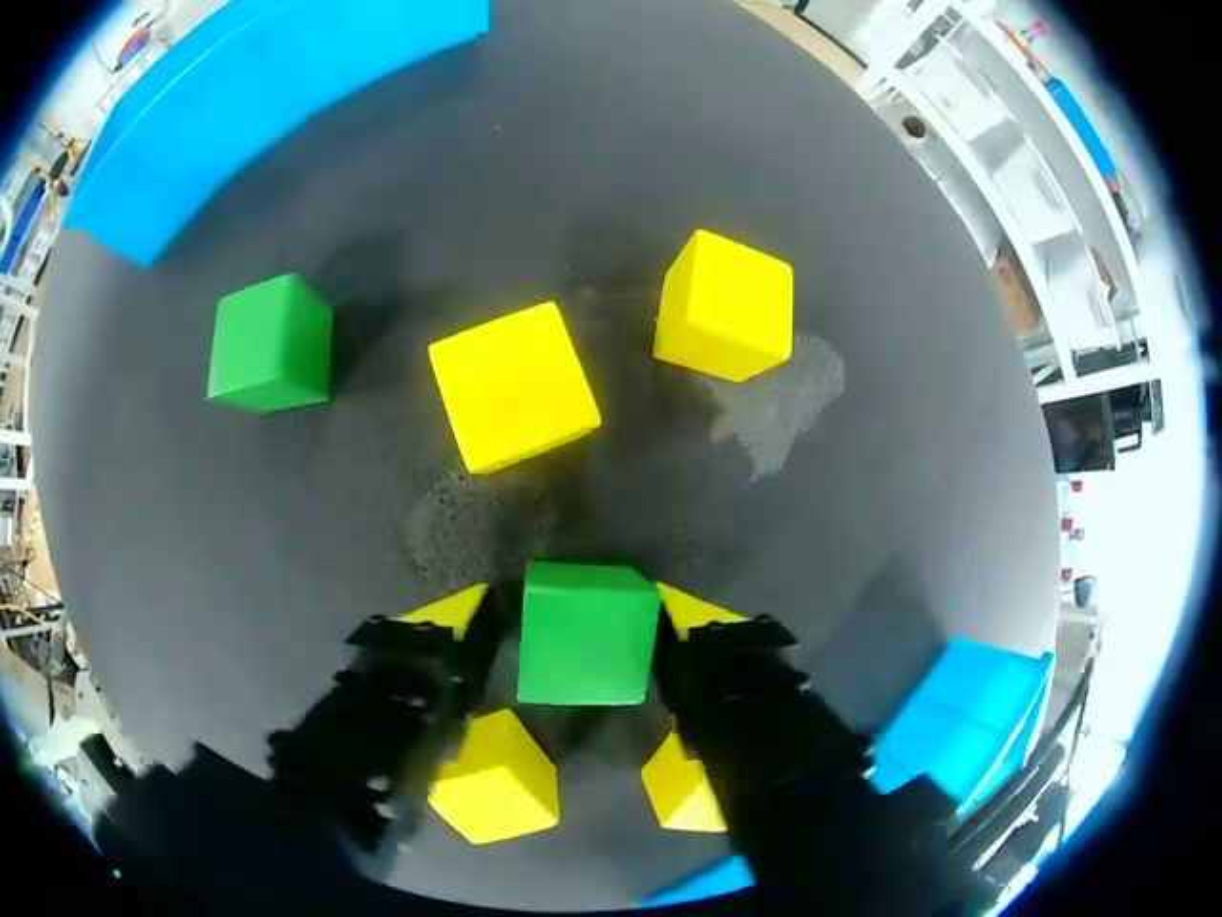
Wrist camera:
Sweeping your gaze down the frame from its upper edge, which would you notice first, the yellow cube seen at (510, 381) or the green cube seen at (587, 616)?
the yellow cube
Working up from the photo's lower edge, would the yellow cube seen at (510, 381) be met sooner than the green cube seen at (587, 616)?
no
